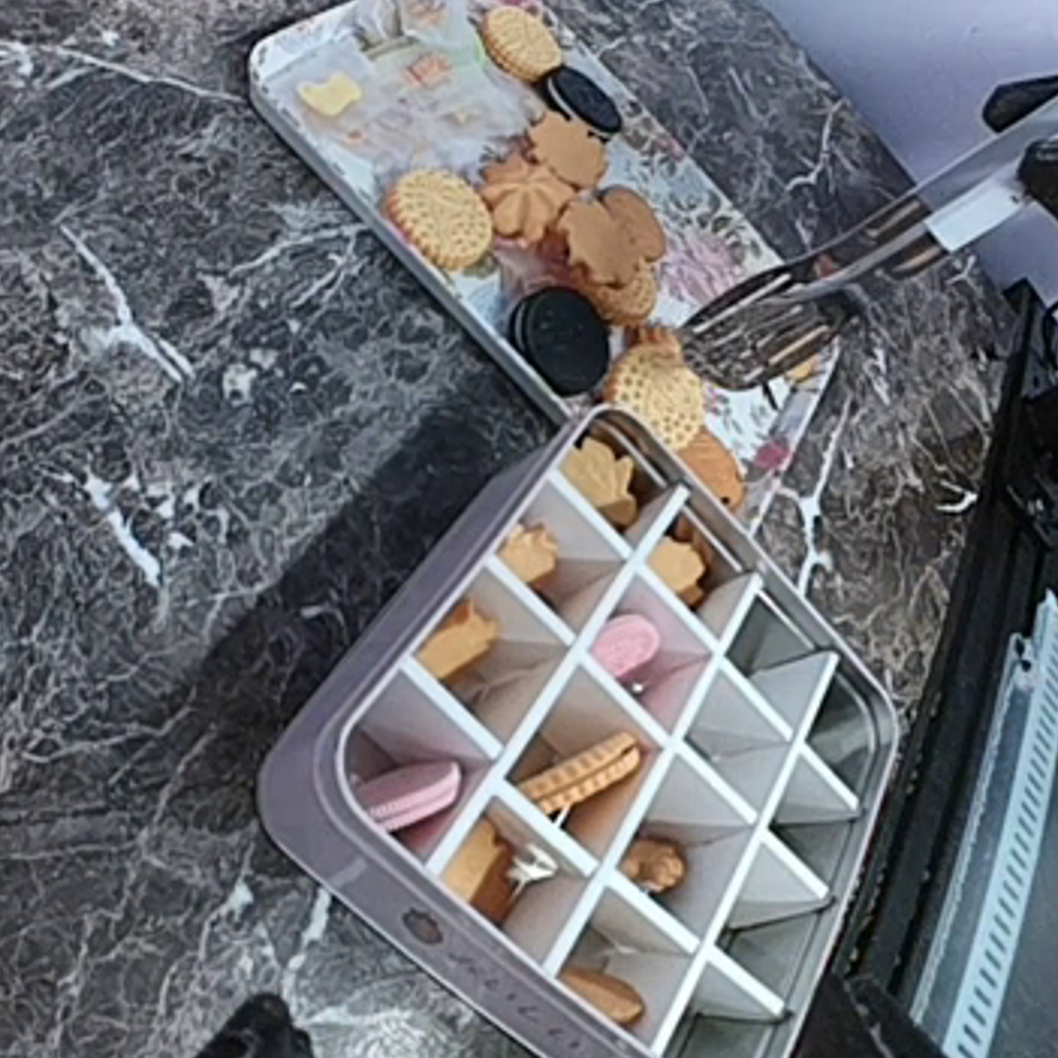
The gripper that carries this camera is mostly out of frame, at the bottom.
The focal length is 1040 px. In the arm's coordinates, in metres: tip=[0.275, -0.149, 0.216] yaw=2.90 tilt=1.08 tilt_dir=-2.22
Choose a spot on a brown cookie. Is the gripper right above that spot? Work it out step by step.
Brown cookie: pixel (562, 140)
Spot straight below the gripper: (111, 1008)
Offset right in the image: about 0.135 m
Offset up in the image: about 0.380 m
Image right, in the arm's axes = (cos(yaw), sin(yaw)) = (cos(2.90), sin(2.90)) = (-0.971, 0.239)
Image up, in the arm's axes = (-sin(yaw), cos(yaw)) = (-0.239, -0.971)
Move = offset right * image right + offset up * image up = 0.135 * (-0.971, 0.239) + 0.380 * (-0.239, -0.971) = (-0.222, -0.337) m
New position = tip + move = (0.275, -0.149) + (-0.222, -0.337) = (0.053, -0.486) m
Distance to move = sqrt((-0.222)^2 + (-0.337)^2) = 0.404 m
Lined up (within 0.02 m)? 0.404 >= 0.02, so no
